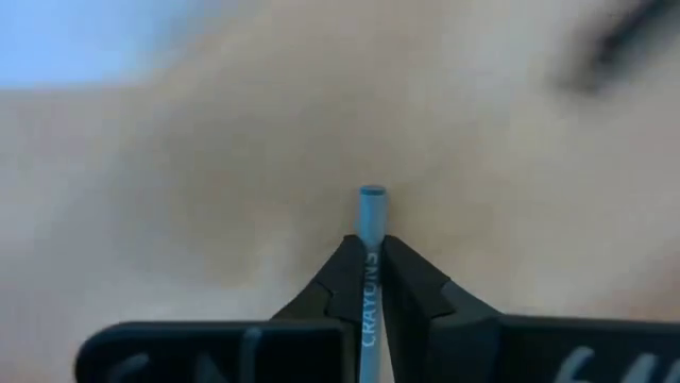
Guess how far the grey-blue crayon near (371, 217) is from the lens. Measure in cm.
10.3 cm
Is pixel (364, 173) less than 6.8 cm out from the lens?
no
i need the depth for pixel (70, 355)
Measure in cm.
11.2 cm
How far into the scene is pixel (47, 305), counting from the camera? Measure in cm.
10.9 cm
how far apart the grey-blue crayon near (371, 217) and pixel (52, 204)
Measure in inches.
3.8 in
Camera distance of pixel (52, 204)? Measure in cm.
10.3 cm
